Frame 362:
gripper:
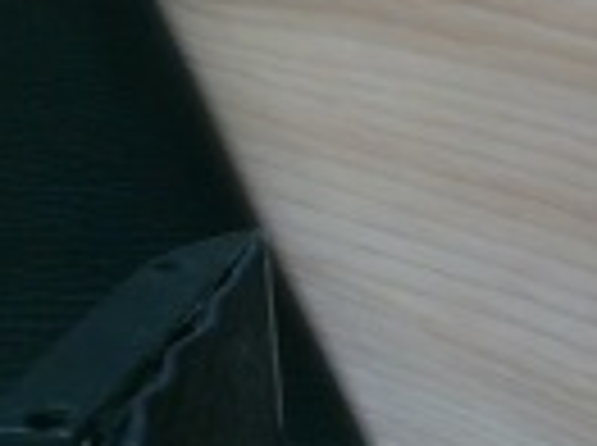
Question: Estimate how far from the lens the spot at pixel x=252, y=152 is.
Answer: Around 20 centimeters

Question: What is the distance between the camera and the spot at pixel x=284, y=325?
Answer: Around 17 centimeters

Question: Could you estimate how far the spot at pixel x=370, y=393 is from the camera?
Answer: Around 17 centimeters

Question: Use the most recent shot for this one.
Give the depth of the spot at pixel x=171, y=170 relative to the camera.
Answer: Around 19 centimeters

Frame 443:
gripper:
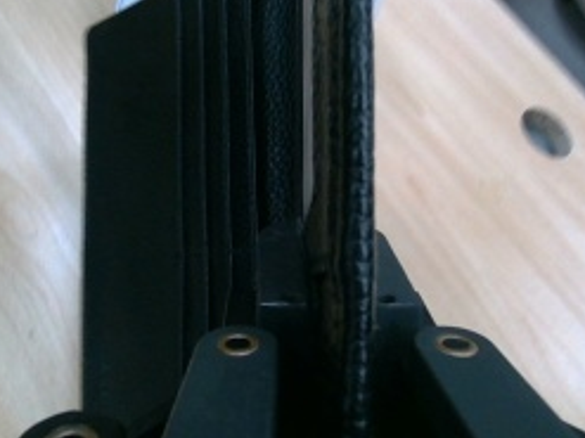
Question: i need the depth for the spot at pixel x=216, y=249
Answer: Around 14 centimeters

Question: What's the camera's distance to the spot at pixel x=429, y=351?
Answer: Around 7 centimeters

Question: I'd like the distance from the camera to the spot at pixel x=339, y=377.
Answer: Around 7 centimeters

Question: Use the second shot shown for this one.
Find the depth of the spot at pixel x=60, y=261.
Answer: Around 25 centimeters

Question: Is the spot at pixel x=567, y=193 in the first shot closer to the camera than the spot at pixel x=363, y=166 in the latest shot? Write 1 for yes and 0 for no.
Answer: 0

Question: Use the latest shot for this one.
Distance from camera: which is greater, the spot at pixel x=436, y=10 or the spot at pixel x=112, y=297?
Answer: The spot at pixel x=436, y=10

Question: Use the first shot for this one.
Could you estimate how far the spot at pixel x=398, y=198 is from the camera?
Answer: Around 19 centimeters

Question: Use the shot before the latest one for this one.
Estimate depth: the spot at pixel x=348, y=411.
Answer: Around 16 centimeters

